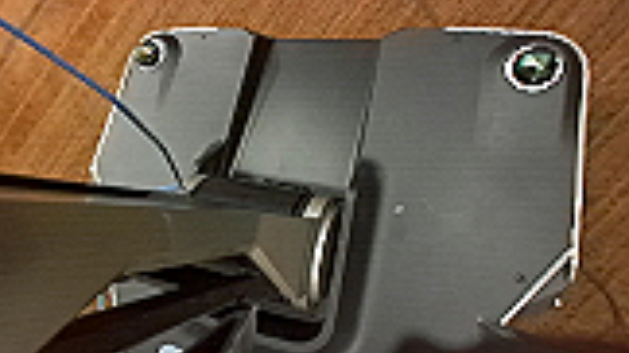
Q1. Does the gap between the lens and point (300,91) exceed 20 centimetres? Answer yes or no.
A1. Yes

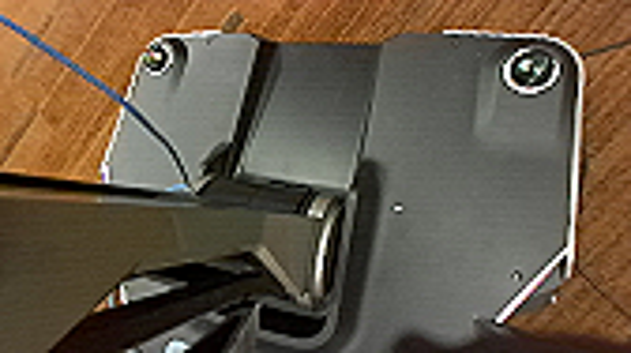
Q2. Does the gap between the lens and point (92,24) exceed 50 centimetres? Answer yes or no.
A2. Yes

